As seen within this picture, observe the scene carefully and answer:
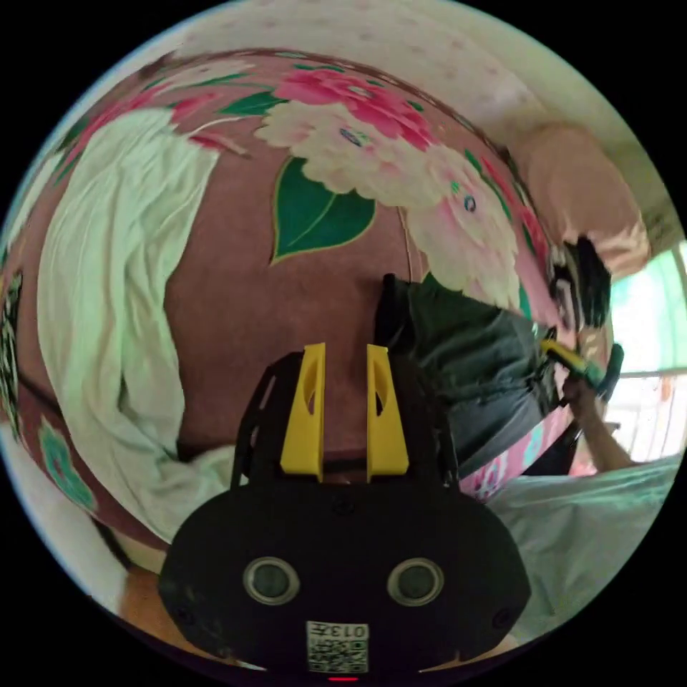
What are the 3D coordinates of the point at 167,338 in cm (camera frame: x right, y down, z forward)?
(-17.8, -1.1, 15.4)

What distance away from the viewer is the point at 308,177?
9.71 inches

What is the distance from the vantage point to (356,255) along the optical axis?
25.7cm

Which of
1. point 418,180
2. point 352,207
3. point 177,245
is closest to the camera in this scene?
point 177,245

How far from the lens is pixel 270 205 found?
0.726ft

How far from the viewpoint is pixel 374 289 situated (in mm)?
261

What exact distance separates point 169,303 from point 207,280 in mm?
52

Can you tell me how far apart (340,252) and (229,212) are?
159 millimetres

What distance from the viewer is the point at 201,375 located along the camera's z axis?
0.179 m

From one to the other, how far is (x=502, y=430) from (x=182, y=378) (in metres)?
0.562

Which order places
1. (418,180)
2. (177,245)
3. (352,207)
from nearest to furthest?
(177,245) < (352,207) < (418,180)

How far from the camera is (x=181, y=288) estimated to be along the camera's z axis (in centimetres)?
17.5

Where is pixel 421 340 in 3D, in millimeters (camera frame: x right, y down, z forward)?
(105, -12, 267)

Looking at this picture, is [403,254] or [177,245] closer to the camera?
[177,245]

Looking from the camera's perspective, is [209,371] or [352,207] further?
[352,207]

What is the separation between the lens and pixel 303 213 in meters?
0.236

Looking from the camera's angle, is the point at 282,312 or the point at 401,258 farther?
the point at 401,258

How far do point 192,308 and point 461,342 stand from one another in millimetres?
378

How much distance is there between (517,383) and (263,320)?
1.747 ft

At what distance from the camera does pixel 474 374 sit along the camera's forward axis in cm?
30.7

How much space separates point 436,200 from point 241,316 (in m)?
0.461

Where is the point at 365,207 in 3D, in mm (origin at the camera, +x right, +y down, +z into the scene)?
(31, -225, 275)

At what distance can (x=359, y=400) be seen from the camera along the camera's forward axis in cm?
23.8
